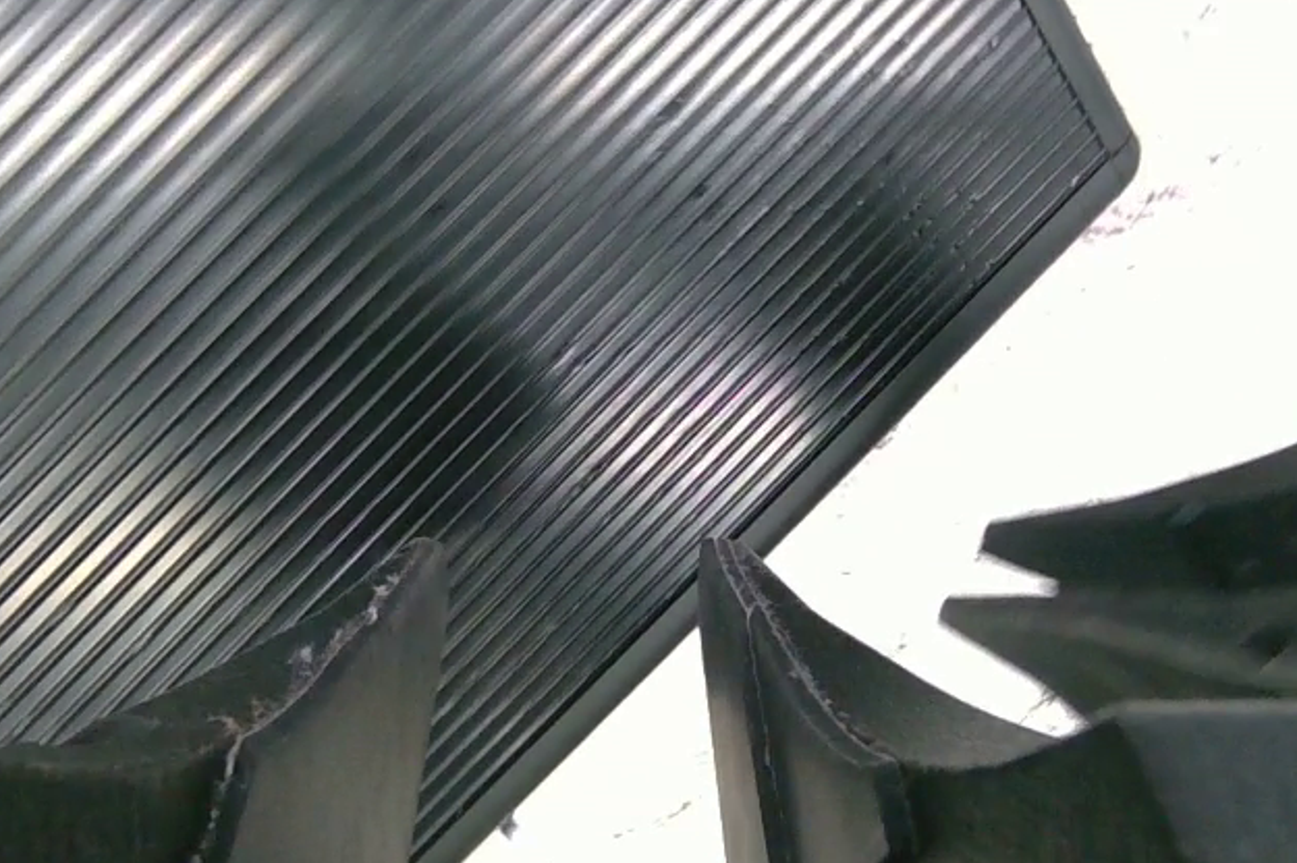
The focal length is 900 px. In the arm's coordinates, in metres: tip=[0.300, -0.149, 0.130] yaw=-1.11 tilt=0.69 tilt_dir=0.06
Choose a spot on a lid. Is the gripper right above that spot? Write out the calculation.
Lid: at (357, 247)
Going straight down, the gripper lands at: (513, 477)
Gap right in the image ≈ -0.029 m
Gap up in the image ≈ 0.049 m
Image right, in the arm's axes = (cos(yaw), sin(yaw)) = (cos(-1.11), sin(-1.11)) = (0.445, -0.896)
Image up, in the arm's axes = (-sin(yaw), cos(yaw)) = (0.896, 0.445)
Move = gap right × image right + gap up × image up = -0.029 × (0.445, -0.896) + 0.049 × (0.896, 0.445) = (0.031, 0.048) m
Goal = tip + move = (0.300, -0.149) + (0.031, 0.048) = (0.331, -0.101) m
Length of the move = √(0.031² + 0.048²) = 0.057 m
Lined up (within 0.02 m)? 0.057 ≥ 0.02, so no
